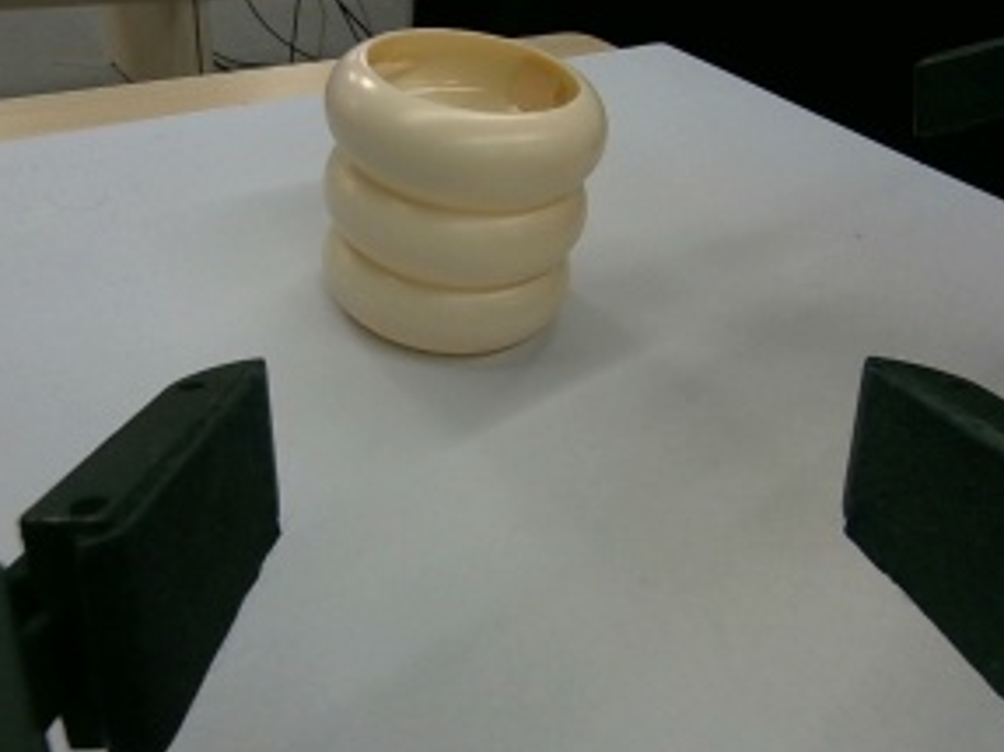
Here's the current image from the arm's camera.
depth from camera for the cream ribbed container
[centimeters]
25.0
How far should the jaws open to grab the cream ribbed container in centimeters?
9.6
